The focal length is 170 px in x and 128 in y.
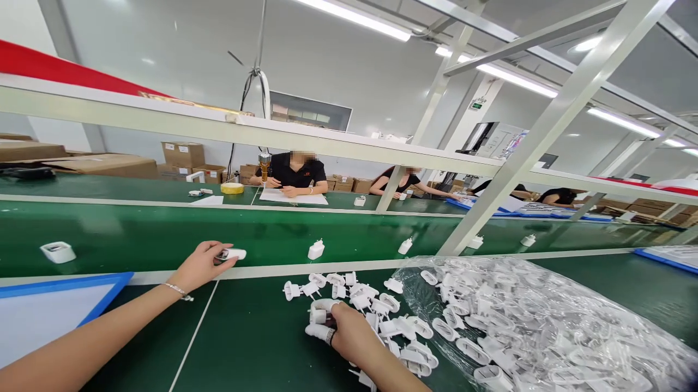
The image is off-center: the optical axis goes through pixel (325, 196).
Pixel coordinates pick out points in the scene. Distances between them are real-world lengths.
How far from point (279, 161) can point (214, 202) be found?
51.7 centimetres

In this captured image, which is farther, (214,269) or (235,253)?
(235,253)

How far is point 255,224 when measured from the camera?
1.089 meters

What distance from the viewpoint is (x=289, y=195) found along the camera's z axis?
1.005m

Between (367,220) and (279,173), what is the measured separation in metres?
0.706

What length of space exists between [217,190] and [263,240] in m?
0.604

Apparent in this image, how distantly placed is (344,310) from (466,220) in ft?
1.624

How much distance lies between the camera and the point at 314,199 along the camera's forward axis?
3.487 feet

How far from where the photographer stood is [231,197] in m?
1.030

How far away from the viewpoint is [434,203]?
184.7cm

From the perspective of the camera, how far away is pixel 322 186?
118.4 cm

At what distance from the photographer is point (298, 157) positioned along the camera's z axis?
1251mm

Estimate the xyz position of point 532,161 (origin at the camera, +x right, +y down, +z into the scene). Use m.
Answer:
(0.519, -0.118, 0.436)

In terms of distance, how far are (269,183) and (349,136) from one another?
761 mm

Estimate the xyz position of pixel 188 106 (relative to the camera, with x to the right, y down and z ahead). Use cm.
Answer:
(-21.3, -18.5, 26.7)

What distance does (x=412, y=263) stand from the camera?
1.535 ft

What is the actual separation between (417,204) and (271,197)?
1541mm

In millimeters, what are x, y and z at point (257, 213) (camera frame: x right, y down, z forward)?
(-413, 124, 1026)

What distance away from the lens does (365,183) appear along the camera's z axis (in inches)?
152.63
